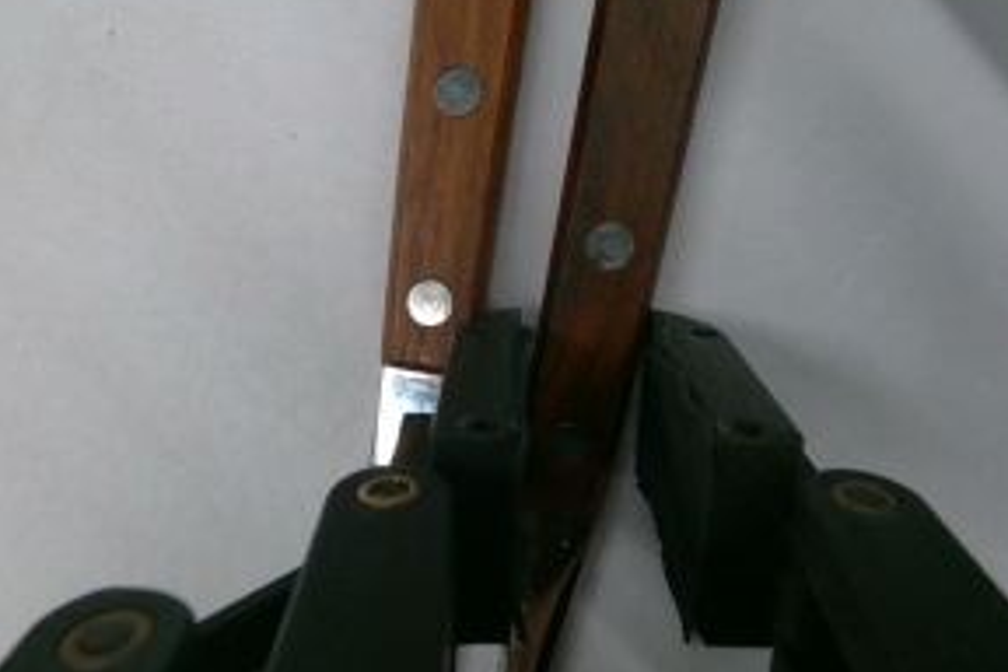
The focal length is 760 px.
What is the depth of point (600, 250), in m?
0.085
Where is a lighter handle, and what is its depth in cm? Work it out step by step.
Location: (467, 124)
Edges: (404, 125), (508, 137)
Apparent span = √((508 − 404)² + (137 − 125)²) = 105 px
True span ≈ 1.4 cm
Distance = focal length × true span / apparent span = 760 × 1.4 / 105 = 10.1 cm
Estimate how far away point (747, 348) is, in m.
0.108
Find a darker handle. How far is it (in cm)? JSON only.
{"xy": [642, 124], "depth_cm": 8.2}
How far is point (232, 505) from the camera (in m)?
0.114
